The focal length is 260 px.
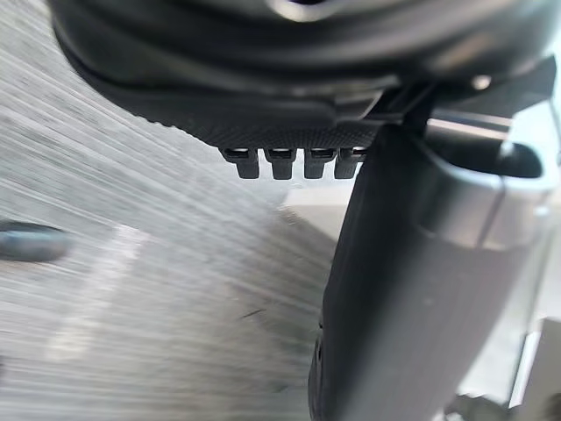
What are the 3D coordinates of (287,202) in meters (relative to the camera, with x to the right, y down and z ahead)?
(-0.015, -0.064, 0.791)

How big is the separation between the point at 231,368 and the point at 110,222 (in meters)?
0.517

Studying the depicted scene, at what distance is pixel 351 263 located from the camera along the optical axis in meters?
0.060

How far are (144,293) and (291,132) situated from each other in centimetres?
66.3

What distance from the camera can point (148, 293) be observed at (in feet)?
1.992

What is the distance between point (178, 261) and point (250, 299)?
0.242 m

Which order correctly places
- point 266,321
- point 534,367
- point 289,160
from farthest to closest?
1. point 266,321
2. point 534,367
3. point 289,160

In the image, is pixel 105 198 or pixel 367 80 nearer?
pixel 367 80

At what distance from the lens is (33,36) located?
1.481 feet

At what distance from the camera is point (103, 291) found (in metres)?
0.554

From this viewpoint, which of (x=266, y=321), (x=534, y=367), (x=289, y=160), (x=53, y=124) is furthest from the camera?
(x=266, y=321)

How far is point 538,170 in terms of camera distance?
4.3cm

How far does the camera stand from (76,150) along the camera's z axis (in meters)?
0.506

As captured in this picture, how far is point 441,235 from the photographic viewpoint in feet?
0.147

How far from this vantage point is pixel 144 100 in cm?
5.2

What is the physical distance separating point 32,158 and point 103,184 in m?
0.116

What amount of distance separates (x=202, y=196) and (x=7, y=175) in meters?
0.347

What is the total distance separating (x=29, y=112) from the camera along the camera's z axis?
1.510ft

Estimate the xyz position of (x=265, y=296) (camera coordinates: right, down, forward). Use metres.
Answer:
(-0.085, 0.224, 0.802)

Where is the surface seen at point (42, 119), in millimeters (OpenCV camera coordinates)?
(-461, -190, 472)

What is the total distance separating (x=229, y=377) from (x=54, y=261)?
531 millimetres

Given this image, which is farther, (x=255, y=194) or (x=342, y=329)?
(x=255, y=194)

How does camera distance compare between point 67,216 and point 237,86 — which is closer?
point 237,86
